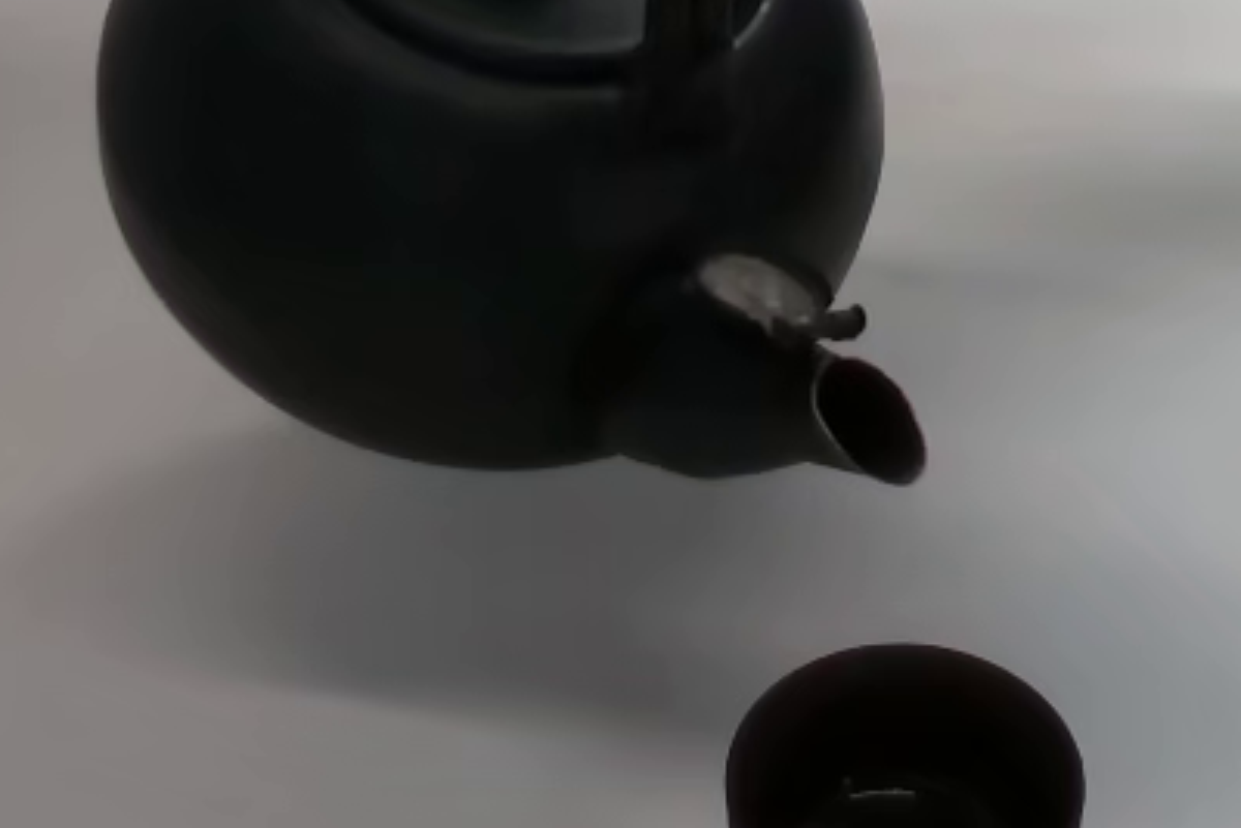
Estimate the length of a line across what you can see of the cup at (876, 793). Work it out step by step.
Actual size ≈ 5.2 cm
Edges: (727, 793), (1084, 793)
Size in the image = 1084 - 727 = 357 px
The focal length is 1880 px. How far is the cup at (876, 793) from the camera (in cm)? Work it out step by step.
Depth = focal length × actual size / size in the image = 1880 × 5.2 / 357 = 27.4 cm
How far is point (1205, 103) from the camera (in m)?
0.519
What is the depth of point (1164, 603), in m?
0.347
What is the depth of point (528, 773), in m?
0.314
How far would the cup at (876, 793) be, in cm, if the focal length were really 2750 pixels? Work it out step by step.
Depth = focal length × actual size / size in the image = 2750 × 5.2 / 357 = 40.1 cm
